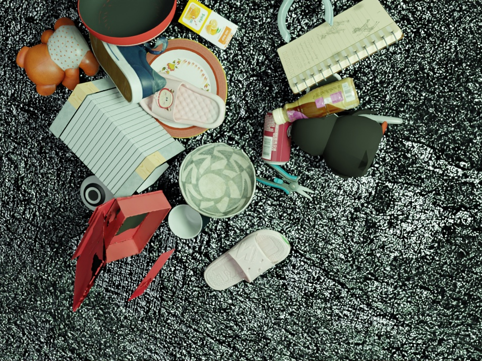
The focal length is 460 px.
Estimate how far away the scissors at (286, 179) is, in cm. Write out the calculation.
Edge pixels: (259, 177), (310, 199)
Real size parallel to the image plane ≈ 12.9 cm
Size in pixels = √((310 - 259)² + (199 - 177)²) = 56 px
Depth = focal length · real size / size in pixels = 460 · 12.9 / 56 = 106.0 cm
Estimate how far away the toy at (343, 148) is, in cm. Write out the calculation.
Edge pixels: (291, 133), (384, 133)
Real size parallel to the image plane ≈ 19.4 cm
Size in pixels = 384 - 291 = 93 px
Depth = focal length · real size / size in pixels = 460 · 19.4 / 93 = 96.0 cm
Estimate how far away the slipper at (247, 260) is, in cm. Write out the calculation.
Edge pixels: (209, 286), (283, 235)
Real size parallel to the image plane ≈ 21.9 cm
Size in pixels = √((283 - 209)² + (286 - 235)²) = 90 px
Depth = focal length · real size / size in pixels = 460 · 21.9 / 90 = 111.9 cm
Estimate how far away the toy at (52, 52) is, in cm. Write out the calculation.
Edge pixels: (29, 79), (85, 39)
Real size parallel to the image plane ≈ 16.7 cm
Size in pixels = √((85 - 29)² + (79 - 39)²) = 69 px
Depth = focal length · real size / size in pixels = 460 · 16.7 / 69 = 111.3 cm
